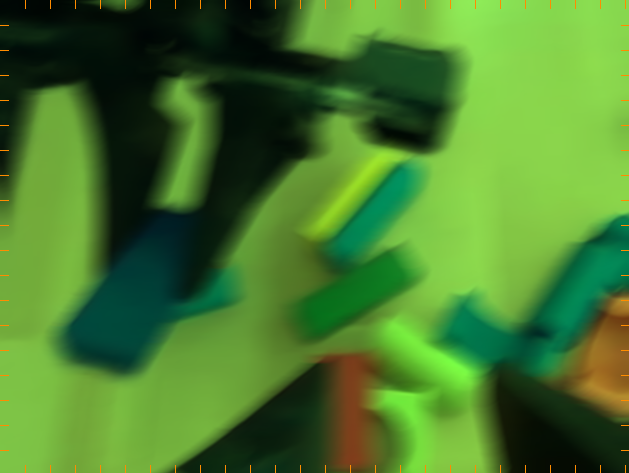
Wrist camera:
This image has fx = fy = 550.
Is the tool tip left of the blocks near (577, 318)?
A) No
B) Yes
B) Yes
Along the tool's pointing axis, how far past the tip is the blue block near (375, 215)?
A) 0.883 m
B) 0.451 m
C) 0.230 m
C) 0.230 m
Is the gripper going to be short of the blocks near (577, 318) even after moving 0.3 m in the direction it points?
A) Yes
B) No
B) No
